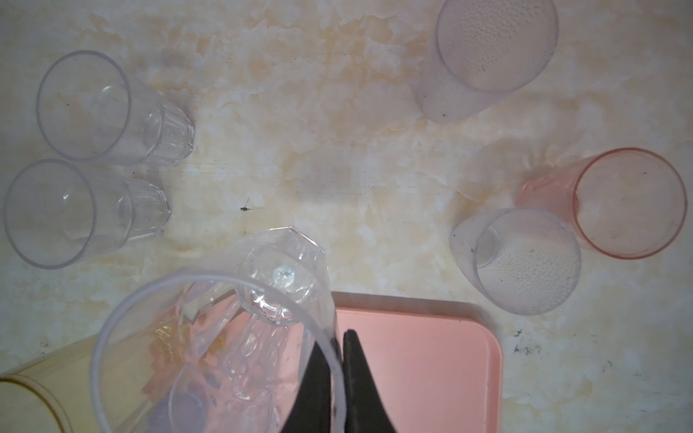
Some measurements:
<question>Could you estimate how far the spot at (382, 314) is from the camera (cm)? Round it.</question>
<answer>Looks like 25 cm.</answer>
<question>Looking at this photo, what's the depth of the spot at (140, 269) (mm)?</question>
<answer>Close to 286 mm.</answer>
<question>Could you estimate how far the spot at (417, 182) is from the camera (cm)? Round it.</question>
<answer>Maybe 26 cm.</answer>
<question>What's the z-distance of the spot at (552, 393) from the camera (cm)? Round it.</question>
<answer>The spot at (552, 393) sits about 24 cm away.</answer>
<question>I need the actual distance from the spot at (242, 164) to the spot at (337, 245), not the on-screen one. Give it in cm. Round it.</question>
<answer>About 14 cm apart.</answer>
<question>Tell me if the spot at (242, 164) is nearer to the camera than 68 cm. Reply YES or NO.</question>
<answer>YES.</answer>
